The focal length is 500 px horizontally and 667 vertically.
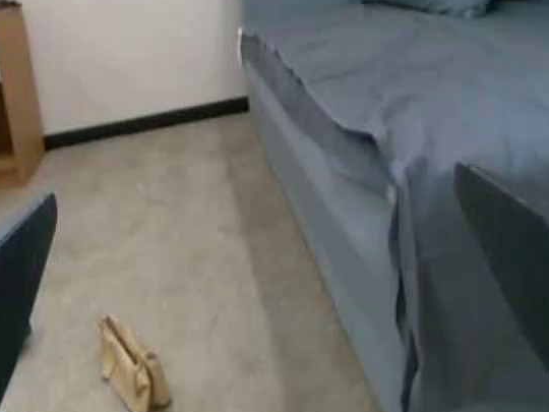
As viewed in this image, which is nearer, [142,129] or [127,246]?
[127,246]

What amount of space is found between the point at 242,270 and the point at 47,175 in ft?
3.166

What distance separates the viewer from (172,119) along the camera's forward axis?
6.473 ft

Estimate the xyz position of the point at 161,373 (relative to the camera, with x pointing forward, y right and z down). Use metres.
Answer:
(0.739, -0.168, 0.184)

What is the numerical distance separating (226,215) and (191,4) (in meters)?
0.861

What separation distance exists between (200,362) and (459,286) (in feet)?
1.522

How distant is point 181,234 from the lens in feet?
3.973

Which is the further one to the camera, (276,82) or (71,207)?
(71,207)

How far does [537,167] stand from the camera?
0.514 metres

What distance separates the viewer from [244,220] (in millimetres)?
1249

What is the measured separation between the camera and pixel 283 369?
0.811 m

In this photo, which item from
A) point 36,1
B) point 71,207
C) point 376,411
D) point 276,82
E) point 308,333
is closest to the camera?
point 376,411

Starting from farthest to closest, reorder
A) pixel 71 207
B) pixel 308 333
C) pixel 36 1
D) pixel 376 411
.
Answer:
pixel 36 1
pixel 71 207
pixel 308 333
pixel 376 411

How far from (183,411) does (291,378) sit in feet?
0.547

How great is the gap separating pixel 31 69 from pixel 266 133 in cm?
107.8

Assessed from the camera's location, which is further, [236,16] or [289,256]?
[236,16]

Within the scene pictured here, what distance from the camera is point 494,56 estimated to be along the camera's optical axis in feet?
2.712

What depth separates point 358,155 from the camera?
60.5cm

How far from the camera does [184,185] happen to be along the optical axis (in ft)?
4.786

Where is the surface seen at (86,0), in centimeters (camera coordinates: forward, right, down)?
(178.2, -71.1, -58.1)

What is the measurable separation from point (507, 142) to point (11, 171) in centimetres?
153.5

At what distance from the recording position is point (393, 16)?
1.304m

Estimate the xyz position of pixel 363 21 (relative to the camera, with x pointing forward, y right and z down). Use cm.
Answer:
(131.0, 22.9, -36.1)
